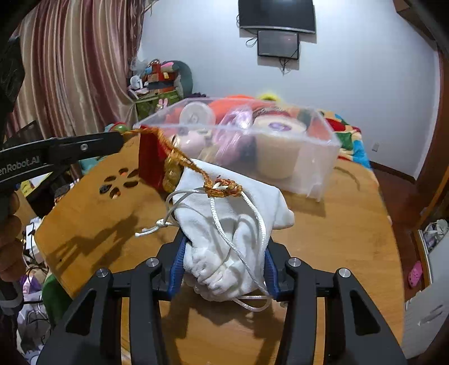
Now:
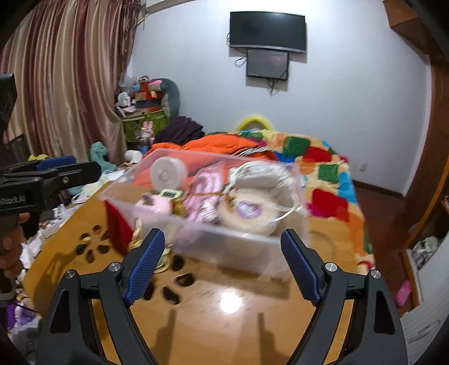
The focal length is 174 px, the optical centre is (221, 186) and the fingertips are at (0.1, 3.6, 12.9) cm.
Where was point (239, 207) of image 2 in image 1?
[271, 125]
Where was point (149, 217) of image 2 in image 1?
[185, 143]
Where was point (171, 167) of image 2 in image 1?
[201, 111]
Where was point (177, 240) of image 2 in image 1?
[213, 161]
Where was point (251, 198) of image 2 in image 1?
[281, 121]
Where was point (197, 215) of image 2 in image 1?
[232, 136]
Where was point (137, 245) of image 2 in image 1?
[175, 161]
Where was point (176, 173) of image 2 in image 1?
[206, 116]
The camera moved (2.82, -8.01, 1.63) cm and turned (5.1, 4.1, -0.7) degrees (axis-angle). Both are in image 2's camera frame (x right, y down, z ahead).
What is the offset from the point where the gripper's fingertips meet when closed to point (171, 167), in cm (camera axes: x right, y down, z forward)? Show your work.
Same point in image 1: (201, 111)
Lens distortion: too large to triangulate
Estimated depth ≈ 28.8 cm
Right of the camera ≈ -8.5 cm
Down from the camera ≈ -3.3 cm
Offset = (right, down, depth) − fingertips = (-8.5, -3.3, 28.8) − (0.1, 3.6, 12.9) = (-8.6, -6.9, 15.9) cm
Would closing now pinch that exact spot? no
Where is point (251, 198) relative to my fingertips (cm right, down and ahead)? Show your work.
Same point in image 1: (281, 121)
Lens distortion: too large to triangulate
Estimated depth ≈ 20.5 cm
Right of the camera = (x − centre x) × depth ÷ focal length = (251 − 221) × 20.5 ÷ 174 = 3.5 cm
Down from the camera = (y − centre y) × depth ÷ focal length = (198 − 186) × 20.5 ÷ 174 = 1.4 cm
Offset = (right, down, depth) − fingertips = (3.5, 1.4, 20.5) − (0.1, 3.6, 12.9) = (3.4, -2.2, 7.6) cm
Would closing now pinch that exact spot? no
